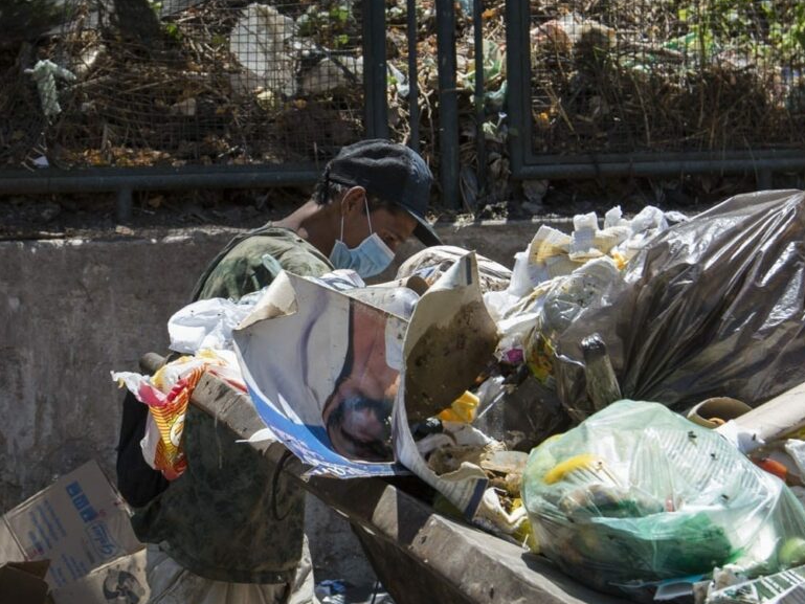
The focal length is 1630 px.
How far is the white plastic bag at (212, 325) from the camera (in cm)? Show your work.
Opposite edges: (168, 319), (251, 310)
Actual size ≈ 14.7 cm
Size in pixels = √((251 − 168)² + (319 − 310)²) = 83 px
Distance = focal length × actual size ÷ size in pixels = 1630 × 14.7 ÷ 83 = 288.7 cm
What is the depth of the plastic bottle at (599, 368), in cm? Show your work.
Opposite edges: (586, 337), (607, 406)
Actual size ≈ 12.2 cm
Size in pixels = √((607 − 586)² + (406 − 337)²) = 72 px
Distance = focal length × actual size ÷ size in pixels = 1630 × 12.2 ÷ 72 = 276.2 cm
